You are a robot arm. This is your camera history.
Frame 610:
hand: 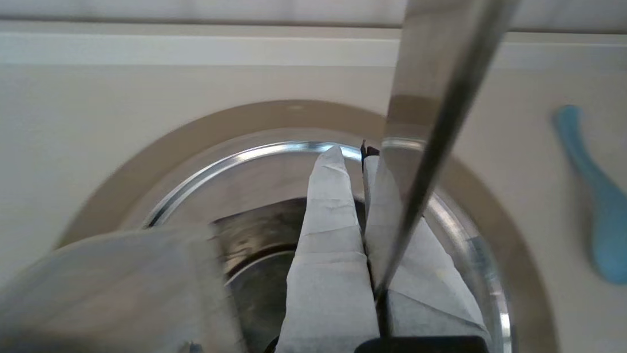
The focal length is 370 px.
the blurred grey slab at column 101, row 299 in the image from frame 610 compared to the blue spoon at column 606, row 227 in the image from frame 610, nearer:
blurred grey slab
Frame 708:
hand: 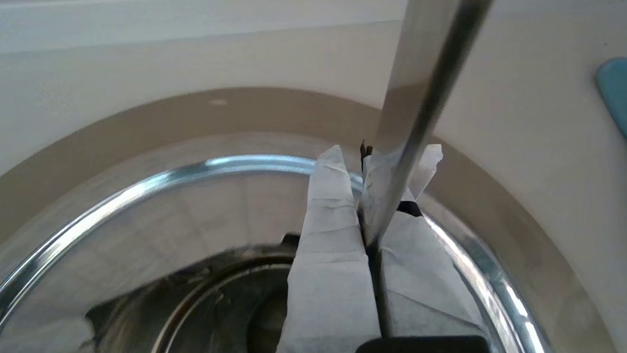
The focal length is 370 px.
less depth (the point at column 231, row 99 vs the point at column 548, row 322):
point at column 548, row 322
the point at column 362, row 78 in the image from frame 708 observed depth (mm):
200
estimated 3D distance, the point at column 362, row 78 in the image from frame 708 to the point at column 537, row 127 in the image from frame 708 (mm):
100
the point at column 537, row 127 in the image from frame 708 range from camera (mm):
196
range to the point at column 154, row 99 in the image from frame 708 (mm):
189
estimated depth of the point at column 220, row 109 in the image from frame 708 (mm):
187
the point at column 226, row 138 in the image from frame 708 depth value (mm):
181
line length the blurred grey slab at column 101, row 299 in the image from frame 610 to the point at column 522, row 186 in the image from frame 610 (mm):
286
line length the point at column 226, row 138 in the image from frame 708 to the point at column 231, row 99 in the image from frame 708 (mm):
22
